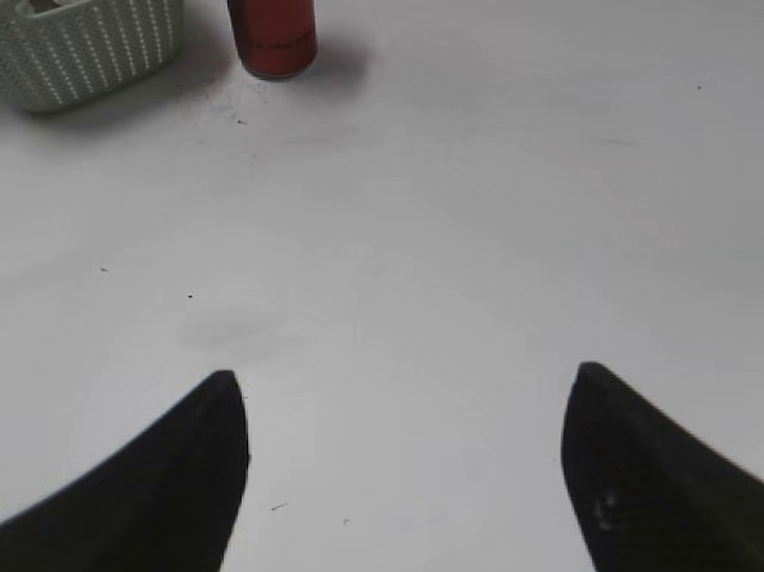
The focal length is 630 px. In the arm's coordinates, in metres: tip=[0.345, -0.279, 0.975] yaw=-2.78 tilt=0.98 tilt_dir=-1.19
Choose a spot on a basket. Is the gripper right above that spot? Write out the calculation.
Basket: pixel (67, 54)
Where the gripper would land: (418, 567)
Offset right in the picture ≈ -0.198 m
Offset up in the picture ≈ 0.273 m
Picture right, in the arm's axes = (cos(yaw), sin(yaw)) = (cos(-2.78), sin(-2.78)) = (-0.935, -0.354)
Picture up, in the arm's axes = (-sin(yaw), cos(yaw)) = (0.354, -0.935)
Move = offset right × picture right + offset up × picture up = -0.198 × (-0.935, -0.354) + 0.273 × (0.354, -0.935) = (0.282, -0.185) m
New position = tip + move = (0.345, -0.279) + (0.282, -0.185) = (0.627, -0.464) m
Distance to move = √(0.282² + (-0.185)²) = 0.337 m
Lined up (within 0.02 m)? 0.337 ≥ 0.02, so no
